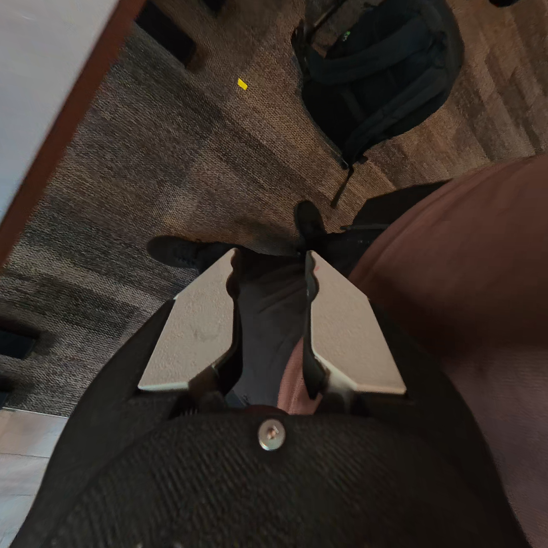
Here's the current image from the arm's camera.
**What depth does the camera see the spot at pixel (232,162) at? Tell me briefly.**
I'd estimate 837 mm.

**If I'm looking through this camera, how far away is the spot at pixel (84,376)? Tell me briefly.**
About 820 mm from the camera.

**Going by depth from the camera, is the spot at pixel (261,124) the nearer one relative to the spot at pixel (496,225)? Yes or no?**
no

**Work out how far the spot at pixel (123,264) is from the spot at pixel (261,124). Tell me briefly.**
Best guess: 699 mm.

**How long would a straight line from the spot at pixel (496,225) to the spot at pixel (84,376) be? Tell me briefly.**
About 1131 mm.

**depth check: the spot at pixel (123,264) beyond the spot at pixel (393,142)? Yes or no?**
no

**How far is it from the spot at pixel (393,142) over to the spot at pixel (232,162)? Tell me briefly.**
That's roughly 760 mm.

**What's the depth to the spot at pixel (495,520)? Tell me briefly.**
That's 42 mm.

